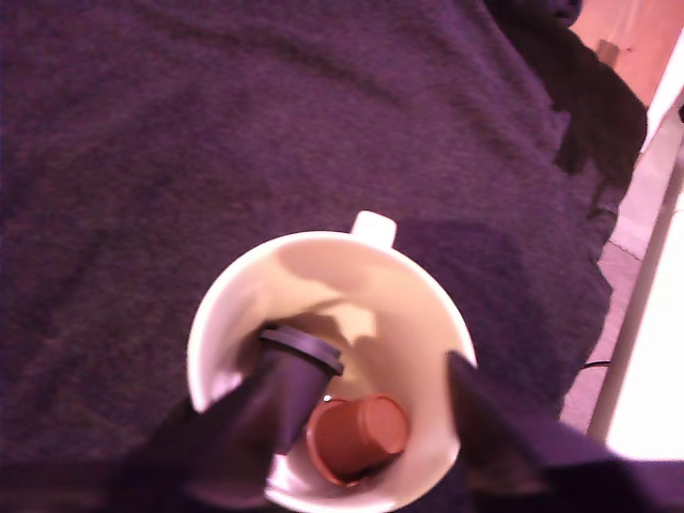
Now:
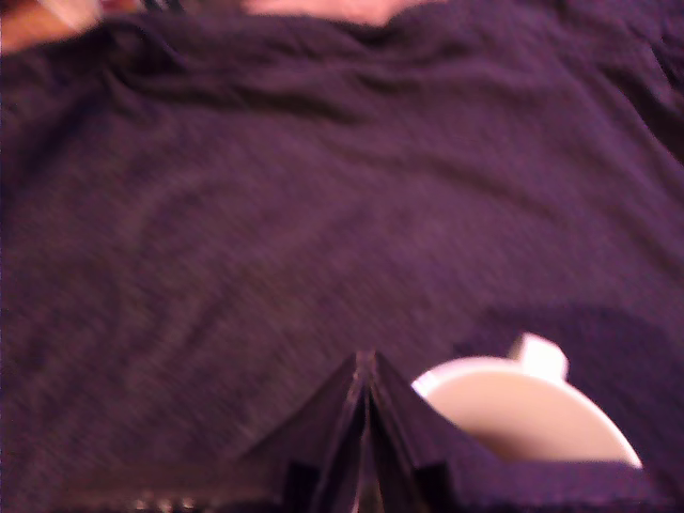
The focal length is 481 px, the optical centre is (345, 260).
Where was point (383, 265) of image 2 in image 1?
[216, 153]
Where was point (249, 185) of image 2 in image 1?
[44, 59]
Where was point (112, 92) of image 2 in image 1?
out of view
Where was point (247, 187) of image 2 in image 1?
[41, 61]
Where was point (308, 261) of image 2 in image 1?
[123, 147]
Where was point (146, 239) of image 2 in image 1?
out of view
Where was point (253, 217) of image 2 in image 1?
[50, 97]
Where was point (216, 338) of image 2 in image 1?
[1, 239]
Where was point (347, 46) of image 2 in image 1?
out of view
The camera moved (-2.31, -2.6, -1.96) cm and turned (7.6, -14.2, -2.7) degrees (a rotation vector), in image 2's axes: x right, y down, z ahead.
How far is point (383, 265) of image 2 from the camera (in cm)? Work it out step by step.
Match in image 1: (216, 153)
Lens distortion: small
Corrected for the turn = (216, 153) rotated by (-7.6, 14.2, 2.7) degrees = (343, 218)
Shift in y = 218 - 265 = -47 px
Pixels from centre = 218 - 260 = -42 px
Depth = (focal length × move down - pixels from centre × move ahead) / shift = (481 × (-2.6) - (-42) × (-1.96)) / (-47) = (-1250.6 - 82.32) / (-47) = -1332.92 / (-47) = 28.4 cm
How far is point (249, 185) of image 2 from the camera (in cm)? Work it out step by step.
Match in image 1: (44, 59)
Lens distortion: small
Corrected for the turn = (44, 59) rotated by (-7.6, 14.2, 2.7) degrees = (206, 138)
Shift in y = 138 - 185 = -47 px
Pixels from centre = 138 - 260 = -122 px
Depth = (focal length × move down - pixels from centre × move ahead) / shift = (481 × (-2.6) - (-122) × (-1.96)) / (-47) = (-1250.6 - 239.12) / (-47) = -1489.72 / (-47) = 31.7 cm
